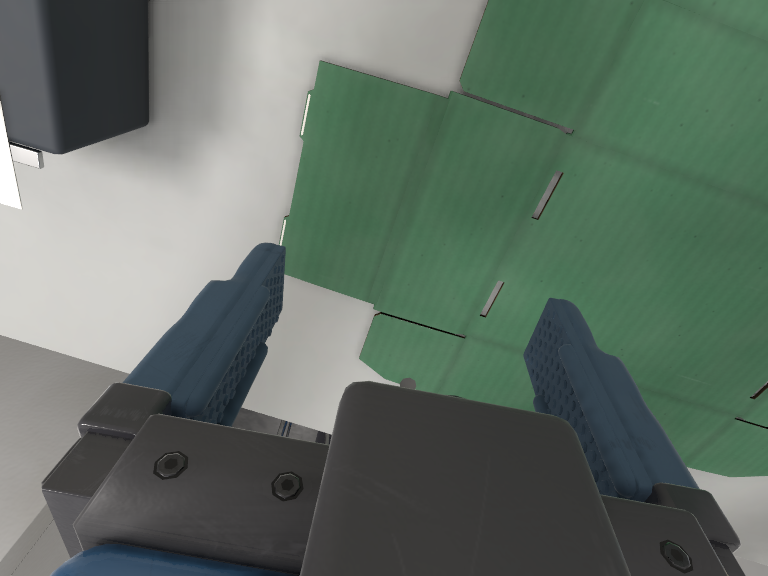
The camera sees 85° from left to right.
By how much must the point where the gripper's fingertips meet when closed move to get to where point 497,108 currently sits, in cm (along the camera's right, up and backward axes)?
(5.2, 10.3, -7.3)

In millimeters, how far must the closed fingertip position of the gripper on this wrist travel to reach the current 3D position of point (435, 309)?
146

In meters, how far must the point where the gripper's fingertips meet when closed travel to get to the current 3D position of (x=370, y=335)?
0.164

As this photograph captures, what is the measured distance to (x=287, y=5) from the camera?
8.51 inches

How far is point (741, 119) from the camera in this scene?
224 mm

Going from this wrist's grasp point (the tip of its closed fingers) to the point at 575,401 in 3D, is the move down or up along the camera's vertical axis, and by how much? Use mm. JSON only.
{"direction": "down", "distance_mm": 27}

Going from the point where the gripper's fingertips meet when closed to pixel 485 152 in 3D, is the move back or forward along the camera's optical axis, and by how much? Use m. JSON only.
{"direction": "forward", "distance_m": 0.085}

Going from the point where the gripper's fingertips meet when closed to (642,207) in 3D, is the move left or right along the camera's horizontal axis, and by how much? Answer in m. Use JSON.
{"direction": "right", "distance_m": 0.144}

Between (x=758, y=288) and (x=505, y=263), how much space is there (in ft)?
0.534

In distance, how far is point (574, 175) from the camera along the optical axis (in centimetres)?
24.6

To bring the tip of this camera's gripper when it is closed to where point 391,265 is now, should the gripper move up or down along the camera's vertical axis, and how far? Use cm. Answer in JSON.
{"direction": "up", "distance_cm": 2.1}

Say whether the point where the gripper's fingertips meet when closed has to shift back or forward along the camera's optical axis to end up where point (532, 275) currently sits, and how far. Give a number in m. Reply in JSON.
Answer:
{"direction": "forward", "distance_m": 0.123}

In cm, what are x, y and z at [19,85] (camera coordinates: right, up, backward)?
(-15.0, 8.4, -17.5)

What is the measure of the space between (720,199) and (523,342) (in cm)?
14.6

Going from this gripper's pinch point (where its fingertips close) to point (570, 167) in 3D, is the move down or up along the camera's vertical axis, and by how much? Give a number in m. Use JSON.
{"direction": "up", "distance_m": 0.075}

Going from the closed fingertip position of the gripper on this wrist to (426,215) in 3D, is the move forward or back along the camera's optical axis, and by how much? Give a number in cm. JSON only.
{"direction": "forward", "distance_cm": 10.8}

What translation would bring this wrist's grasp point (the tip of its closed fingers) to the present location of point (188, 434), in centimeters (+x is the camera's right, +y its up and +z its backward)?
(-4.2, -1.8, 8.9)

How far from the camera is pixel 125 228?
0.291 meters

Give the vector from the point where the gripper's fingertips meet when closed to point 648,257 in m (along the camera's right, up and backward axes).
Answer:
(0.158, 0.025, -0.110)

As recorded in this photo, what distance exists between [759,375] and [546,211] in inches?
8.38
